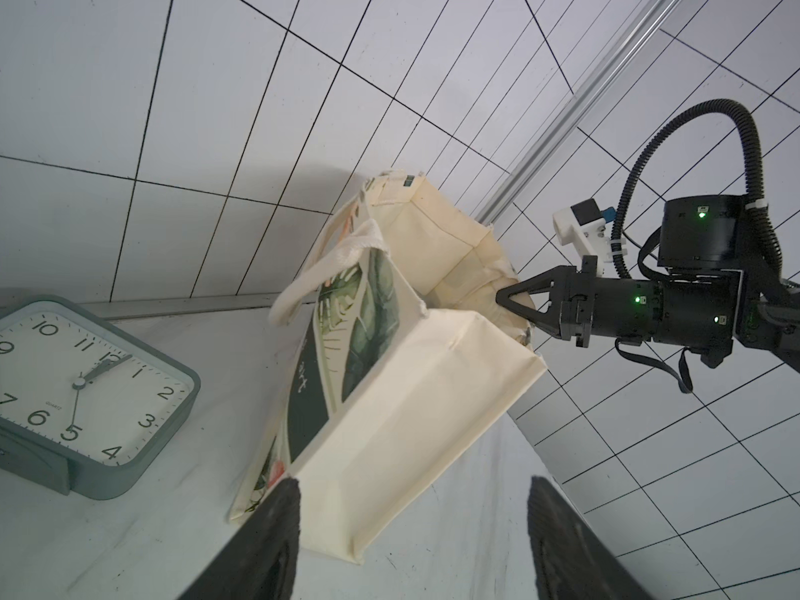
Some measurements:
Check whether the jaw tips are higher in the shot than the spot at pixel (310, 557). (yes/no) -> Yes.
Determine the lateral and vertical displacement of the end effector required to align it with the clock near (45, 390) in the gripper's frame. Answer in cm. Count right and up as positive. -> [-26.1, -7.5]
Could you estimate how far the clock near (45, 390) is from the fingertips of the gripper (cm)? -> 30.0
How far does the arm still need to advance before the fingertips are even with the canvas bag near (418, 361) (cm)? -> 8.7
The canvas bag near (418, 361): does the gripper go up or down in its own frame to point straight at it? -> down
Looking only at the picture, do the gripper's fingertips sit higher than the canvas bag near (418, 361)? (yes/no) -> No.
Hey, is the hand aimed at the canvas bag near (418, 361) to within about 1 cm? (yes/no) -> No.
